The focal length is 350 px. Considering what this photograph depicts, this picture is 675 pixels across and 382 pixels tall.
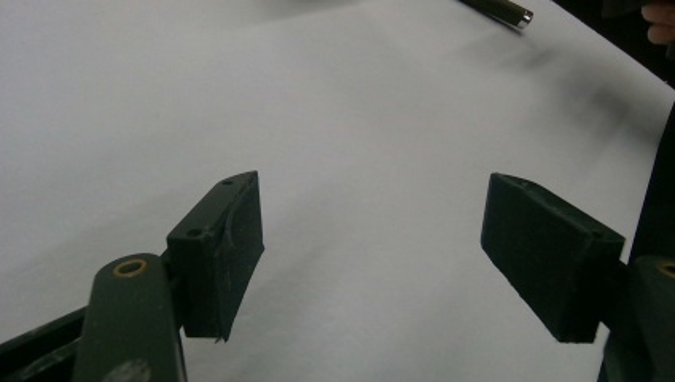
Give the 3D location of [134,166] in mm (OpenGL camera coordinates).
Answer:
(-90, 11, -154)

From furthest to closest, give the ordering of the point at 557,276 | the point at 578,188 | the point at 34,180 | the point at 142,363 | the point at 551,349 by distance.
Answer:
the point at 578,188 > the point at 551,349 > the point at 34,180 > the point at 557,276 > the point at 142,363

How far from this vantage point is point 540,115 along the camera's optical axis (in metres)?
0.298

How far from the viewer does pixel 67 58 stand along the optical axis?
0.173 metres

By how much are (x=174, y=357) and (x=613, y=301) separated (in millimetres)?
83

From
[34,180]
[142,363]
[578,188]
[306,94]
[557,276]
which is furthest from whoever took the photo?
[578,188]

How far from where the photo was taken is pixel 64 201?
136 mm

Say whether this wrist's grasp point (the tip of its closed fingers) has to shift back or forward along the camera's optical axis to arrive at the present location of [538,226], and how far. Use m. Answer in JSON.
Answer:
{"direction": "back", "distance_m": 0.029}

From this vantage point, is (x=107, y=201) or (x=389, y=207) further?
(x=389, y=207)

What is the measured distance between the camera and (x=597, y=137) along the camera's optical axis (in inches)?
12.13

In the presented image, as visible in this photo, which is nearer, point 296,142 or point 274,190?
point 274,190

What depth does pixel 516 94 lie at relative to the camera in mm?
304

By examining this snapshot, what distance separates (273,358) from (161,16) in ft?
0.681

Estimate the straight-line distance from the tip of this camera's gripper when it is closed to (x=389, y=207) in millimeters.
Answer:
78

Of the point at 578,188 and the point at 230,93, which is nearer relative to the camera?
the point at 230,93

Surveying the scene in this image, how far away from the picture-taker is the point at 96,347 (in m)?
0.048

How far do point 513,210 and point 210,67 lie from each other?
0.592ft

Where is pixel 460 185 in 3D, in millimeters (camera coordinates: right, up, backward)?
(79, 3, -217)

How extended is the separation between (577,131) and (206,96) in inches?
12.07

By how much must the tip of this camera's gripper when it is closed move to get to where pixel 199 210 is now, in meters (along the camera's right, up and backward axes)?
(-0.042, 0.002, 0.034)

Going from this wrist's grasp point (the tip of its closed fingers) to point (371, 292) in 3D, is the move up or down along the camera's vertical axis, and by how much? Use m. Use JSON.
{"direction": "down", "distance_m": 0.040}

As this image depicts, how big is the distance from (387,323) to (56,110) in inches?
7.03

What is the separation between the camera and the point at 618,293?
70mm

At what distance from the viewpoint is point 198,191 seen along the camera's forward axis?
0.157 m

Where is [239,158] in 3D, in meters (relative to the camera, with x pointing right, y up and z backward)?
(-0.049, 0.016, -0.174)

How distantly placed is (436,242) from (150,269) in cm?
15.1

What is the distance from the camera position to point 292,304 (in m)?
0.143
